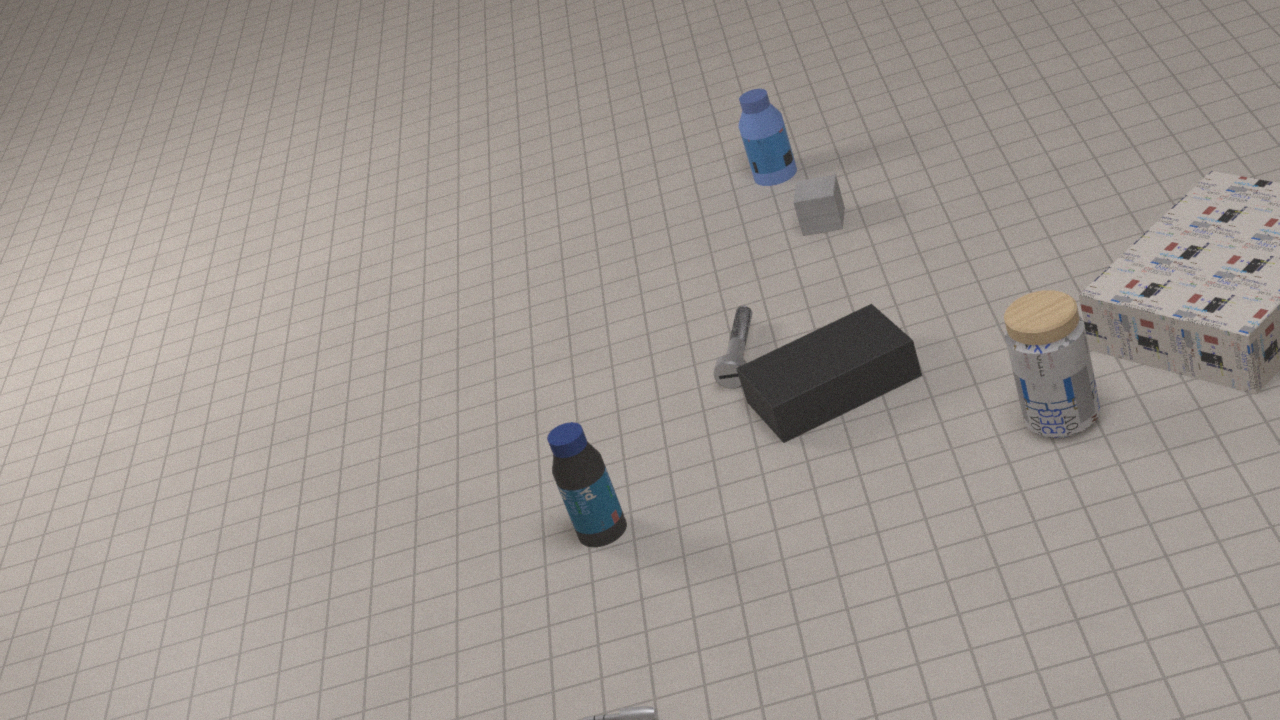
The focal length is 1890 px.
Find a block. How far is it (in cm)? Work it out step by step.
Location: (819, 205)
Edge pixels: (814, 178), (824, 231)
Span in pixels = √((824 − 814)² + (231 − 178)²) = 54 px
Actual span ≈ 5.4 cm
Distance = focal length × actual span / span in pixels = 1890 × 5.4 / 54 = 189.0 cm
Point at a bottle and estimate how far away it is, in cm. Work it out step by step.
Location: (765, 139)
Edge pixels: (751, 90), (778, 183)
Span in pixels = √((778 − 751)² + (183 − 90)²) = 97 px
Actual span ≈ 10.2 cm
Distance = focal length × actual span / span in pixels = 1890 × 10.2 / 97 = 198.7 cm
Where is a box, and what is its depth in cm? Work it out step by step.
Location: (829, 372)
Edge pixels: (753, 408), (906, 334)
Span in pixels = √((906 − 753)² + (408 − 334)²) = 170 px
Actual span ≈ 14.5 cm
Distance = focal length × actual span / span in pixels = 1890 × 14.5 / 170 = 161.2 cm
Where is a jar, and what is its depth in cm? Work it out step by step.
Location: (1051, 364)
Edge pixels: (1037, 292), (1065, 436)
Span in pixels = √((1065 − 1037)² + (436 − 292)²) = 147 px
Actual span ≈ 11.7 cm
Distance = focal length × actual span / span in pixels = 1890 × 11.7 / 147 = 150.4 cm
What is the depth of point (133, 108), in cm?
272.7
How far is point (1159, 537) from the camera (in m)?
1.379
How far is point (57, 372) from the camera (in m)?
2.111
